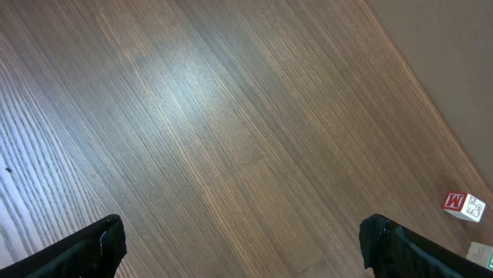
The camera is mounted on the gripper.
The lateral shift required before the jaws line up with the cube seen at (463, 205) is 30.6 cm to the right.
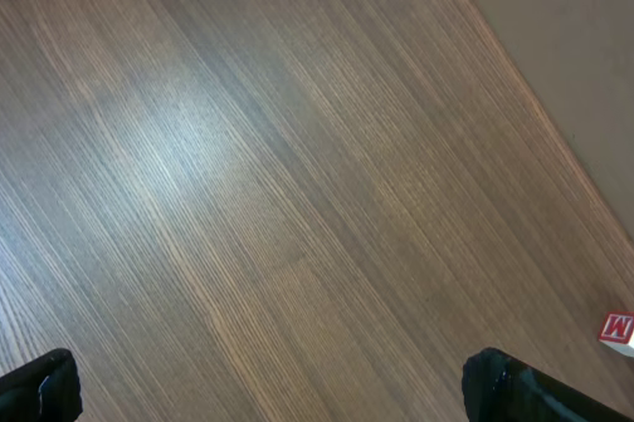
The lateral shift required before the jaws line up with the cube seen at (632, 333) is 30.6 cm to the right.
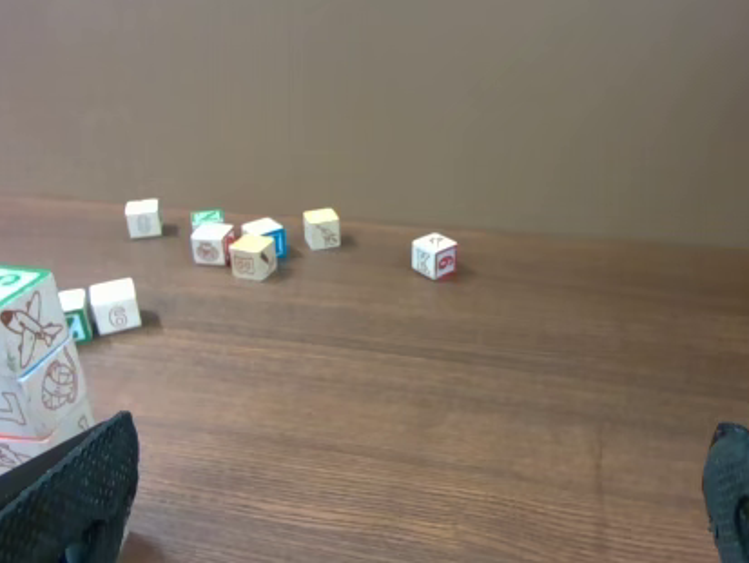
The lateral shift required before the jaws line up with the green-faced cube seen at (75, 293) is 26.7 cm to the left.
